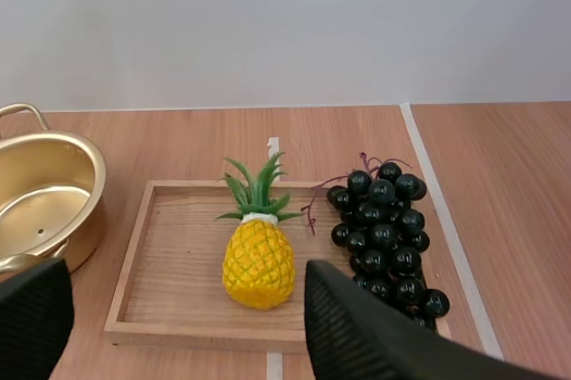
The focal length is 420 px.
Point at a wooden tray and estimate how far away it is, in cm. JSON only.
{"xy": [170, 301], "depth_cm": 35.8}
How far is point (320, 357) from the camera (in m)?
0.099
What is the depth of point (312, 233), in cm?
39.4
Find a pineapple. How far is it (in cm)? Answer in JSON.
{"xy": [259, 260], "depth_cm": 31.4}
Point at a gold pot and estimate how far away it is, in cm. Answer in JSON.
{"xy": [18, 203], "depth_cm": 45.0}
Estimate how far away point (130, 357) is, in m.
0.335
